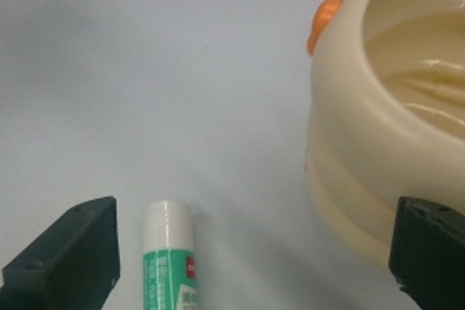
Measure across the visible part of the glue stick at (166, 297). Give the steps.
Physical size ~ 2.4 cm
Endpoints: (144, 297), (197, 297)
Size in the image = 197 - 144 = 53 px
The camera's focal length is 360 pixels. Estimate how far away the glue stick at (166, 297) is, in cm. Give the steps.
Depth = focal length * physical size / size in the image = 360 * 2.4 / 53 = 16.3 cm
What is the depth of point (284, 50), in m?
0.233
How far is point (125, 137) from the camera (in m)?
0.233
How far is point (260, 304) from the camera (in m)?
0.179
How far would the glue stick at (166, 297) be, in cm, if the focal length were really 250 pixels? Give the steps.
Depth = focal length * physical size / size in the image = 250 * 2.4 / 53 = 11.3 cm
